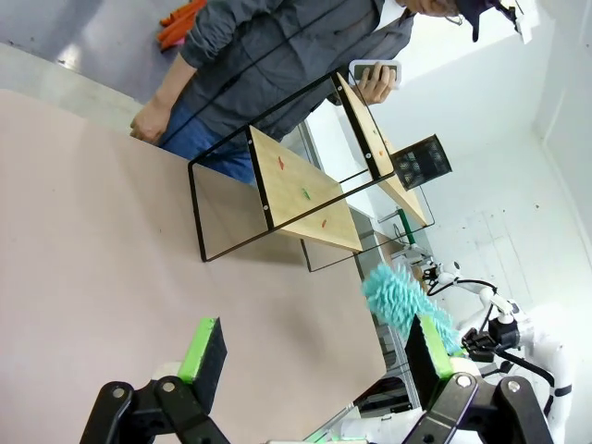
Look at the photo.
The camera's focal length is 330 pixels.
Checking: how far is pixel <413, 62> from my camera right now, in mm? Answer: approx. 2316 millimeters
how far away is pixel <261, 375> from the camera in this shot
Answer in mm. Answer: approx. 601 millimeters
How much more distant from the viewpoint is pixel <560, 152> than pixel <44, 261>, in mm? Answer: approx. 2698 millimeters
How far is pixel <224, 421> from me, looking through this camera, in mm? Answer: approx. 476 millimeters
what depth is pixel <540, 104> at
Answer in mm. Answer: approx. 2993 millimeters
Tell me the distance between the camera and pixel <243, 310>. Answer in mm. Answer: approx. 643 millimeters
What's the spatial distance between pixel <243, 310> and pixel <44, 261>, in mm? Answer: approx. 389 millimeters
